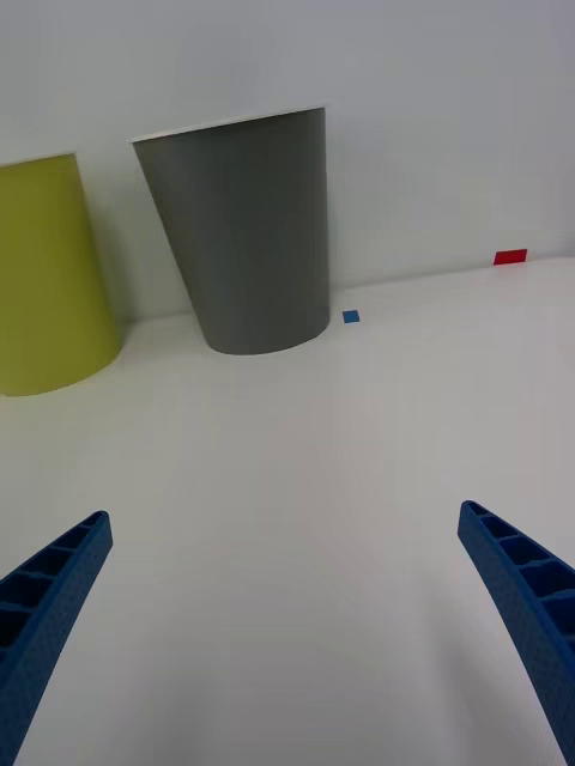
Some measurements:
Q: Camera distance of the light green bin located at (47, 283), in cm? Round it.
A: The light green bin located at (47, 283) is at a depth of 48 cm.
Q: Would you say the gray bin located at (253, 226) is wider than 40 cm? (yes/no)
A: no
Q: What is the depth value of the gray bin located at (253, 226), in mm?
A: The depth of the gray bin located at (253, 226) is 452 mm.
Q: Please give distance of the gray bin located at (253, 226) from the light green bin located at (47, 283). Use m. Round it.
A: Measured point to point, the gray bin located at (253, 226) and the light green bin located at (47, 283) are 0.22 m apart.
